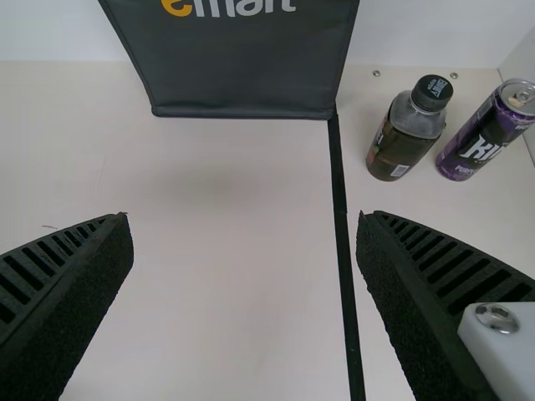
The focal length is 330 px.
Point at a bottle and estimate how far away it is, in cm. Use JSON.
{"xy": [408, 129], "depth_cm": 38.7}
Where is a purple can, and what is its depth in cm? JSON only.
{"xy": [488, 131], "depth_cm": 39.6}
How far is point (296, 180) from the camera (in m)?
0.494
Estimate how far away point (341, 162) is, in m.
0.509
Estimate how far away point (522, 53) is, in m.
0.546
